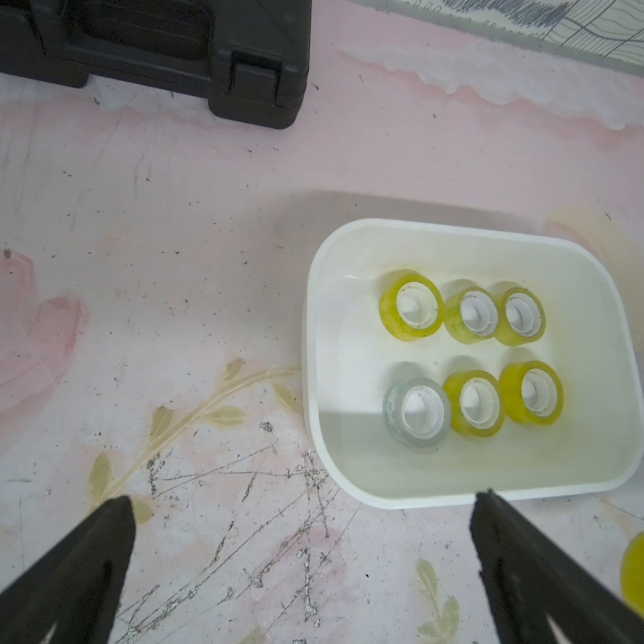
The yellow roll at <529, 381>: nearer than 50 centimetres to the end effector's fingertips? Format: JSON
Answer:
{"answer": true}
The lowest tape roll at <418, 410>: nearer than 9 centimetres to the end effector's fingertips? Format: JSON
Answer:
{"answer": false}
